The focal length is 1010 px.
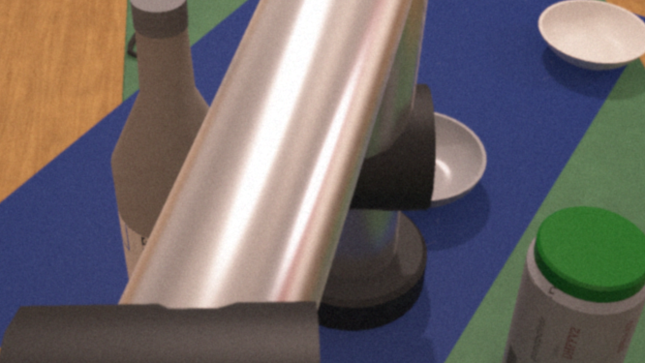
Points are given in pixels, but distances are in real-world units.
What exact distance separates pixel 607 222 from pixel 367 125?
274mm

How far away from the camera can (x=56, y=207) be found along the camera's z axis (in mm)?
851

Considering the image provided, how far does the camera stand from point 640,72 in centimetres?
101.5

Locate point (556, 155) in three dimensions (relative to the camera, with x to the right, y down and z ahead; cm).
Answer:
(21.4, -2.4, 91.6)

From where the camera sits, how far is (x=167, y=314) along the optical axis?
32.9 centimetres

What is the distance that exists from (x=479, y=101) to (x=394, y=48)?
521 millimetres

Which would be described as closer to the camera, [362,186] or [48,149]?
[362,186]

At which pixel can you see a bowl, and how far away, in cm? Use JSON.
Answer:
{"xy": [594, 34], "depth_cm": 105.5}

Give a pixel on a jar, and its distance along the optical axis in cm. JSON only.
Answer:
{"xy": [575, 312], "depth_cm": 61.3}

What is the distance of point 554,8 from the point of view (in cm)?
104.7

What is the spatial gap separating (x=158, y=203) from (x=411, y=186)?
0.577ft

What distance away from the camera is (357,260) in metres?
0.740

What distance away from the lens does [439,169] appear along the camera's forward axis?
0.891 m

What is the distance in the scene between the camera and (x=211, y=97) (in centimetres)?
96.6

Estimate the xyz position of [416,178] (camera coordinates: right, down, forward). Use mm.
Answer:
(63, -2, 674)

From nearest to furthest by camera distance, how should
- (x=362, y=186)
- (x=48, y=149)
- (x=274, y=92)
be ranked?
1. (x=274, y=92)
2. (x=362, y=186)
3. (x=48, y=149)

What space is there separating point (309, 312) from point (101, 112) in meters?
1.787

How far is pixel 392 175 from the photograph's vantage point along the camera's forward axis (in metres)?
0.672
